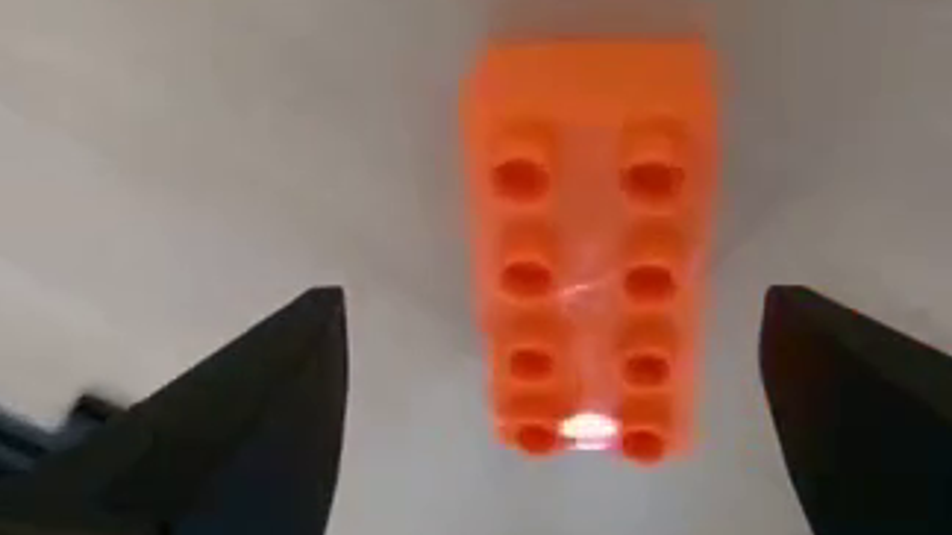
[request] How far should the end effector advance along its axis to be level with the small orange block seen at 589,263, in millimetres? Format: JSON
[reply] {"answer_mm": 27}
